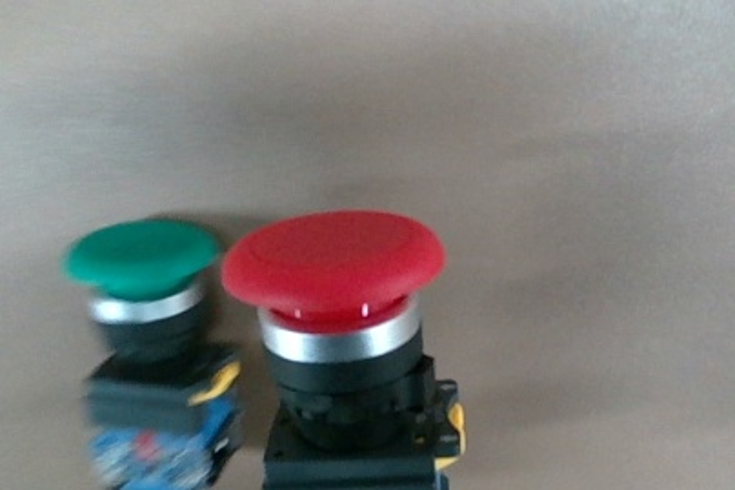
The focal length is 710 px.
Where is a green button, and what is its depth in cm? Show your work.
Position in the image: (142, 261)
Endpoints: (64, 260), (211, 260)
Span in the image = 211 - 64 = 147 px
Physical span ≈ 3.8 cm
Distance from the camera = focal length · physical span / span in the image = 710 · 3.8 / 147 = 18.4 cm
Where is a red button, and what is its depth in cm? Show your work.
Position in the image: (337, 270)
Endpoints: (222, 272), (439, 272)
Span in the image = 439 - 222 = 217 px
Physical span ≈ 3.9 cm
Distance from the camera = focal length · physical span / span in the image = 710 · 3.9 / 217 = 12.8 cm
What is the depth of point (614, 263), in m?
0.194
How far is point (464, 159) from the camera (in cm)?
19.0
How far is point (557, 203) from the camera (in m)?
0.190
